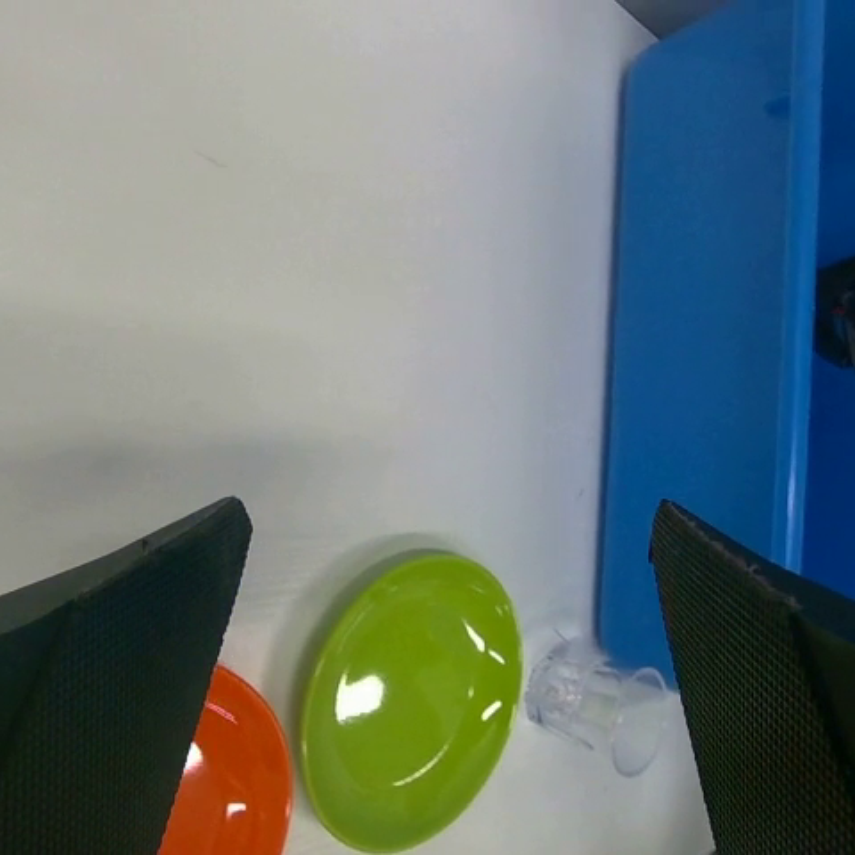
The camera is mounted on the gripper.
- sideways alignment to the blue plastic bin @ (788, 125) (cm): 18.0 right
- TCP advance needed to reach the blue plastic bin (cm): 30.1
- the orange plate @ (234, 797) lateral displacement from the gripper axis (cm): 9.5 left
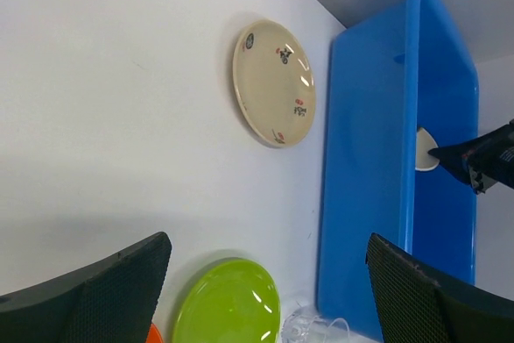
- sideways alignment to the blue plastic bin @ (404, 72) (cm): 15.7 right
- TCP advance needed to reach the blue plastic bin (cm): 31.2
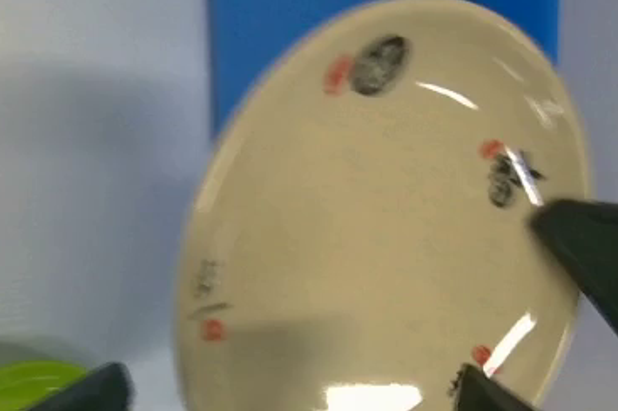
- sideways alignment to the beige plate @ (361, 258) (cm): 1.9 right
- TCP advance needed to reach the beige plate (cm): 4.7
